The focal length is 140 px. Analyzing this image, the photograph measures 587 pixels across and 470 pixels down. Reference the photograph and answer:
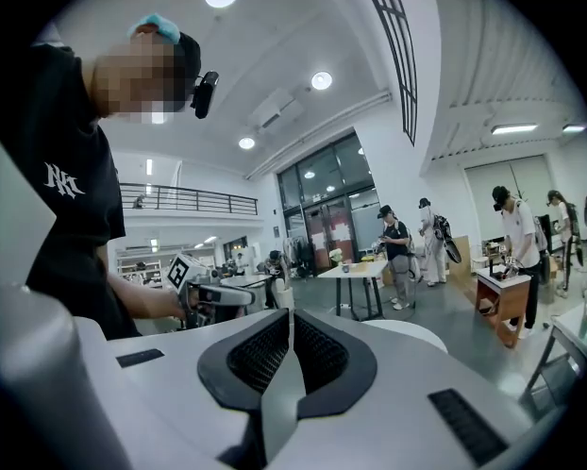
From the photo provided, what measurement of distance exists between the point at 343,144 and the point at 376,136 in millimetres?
1191

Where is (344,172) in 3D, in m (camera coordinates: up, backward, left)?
(1.987, -4.170, -1.619)

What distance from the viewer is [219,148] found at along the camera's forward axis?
15.685ft

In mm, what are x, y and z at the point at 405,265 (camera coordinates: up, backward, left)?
(-408, -1632, -1528)

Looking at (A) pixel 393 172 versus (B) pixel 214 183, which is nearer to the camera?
(A) pixel 393 172

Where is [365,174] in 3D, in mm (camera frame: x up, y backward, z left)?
(1800, -3772, -2117)

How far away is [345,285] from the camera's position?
3247mm

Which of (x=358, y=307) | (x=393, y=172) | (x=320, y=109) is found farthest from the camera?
(x=320, y=109)

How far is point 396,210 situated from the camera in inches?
119.08

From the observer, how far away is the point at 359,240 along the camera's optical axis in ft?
13.226

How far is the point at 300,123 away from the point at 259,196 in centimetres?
334.4

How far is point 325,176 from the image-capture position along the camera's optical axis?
15.149 feet

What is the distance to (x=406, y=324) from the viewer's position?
50.7 cm

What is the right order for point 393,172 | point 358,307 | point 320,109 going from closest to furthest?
point 358,307
point 393,172
point 320,109

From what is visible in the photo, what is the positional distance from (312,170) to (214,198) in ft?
12.097

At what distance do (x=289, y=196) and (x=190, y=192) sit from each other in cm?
364.0

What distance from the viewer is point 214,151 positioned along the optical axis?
4703 mm

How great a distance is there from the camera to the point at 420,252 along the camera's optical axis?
2.580 metres

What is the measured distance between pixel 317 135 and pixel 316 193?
1974mm

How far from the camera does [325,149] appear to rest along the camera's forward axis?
14.892 feet

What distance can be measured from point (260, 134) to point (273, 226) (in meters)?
3.471

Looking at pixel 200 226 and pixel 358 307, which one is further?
pixel 200 226

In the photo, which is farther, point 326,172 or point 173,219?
point 326,172
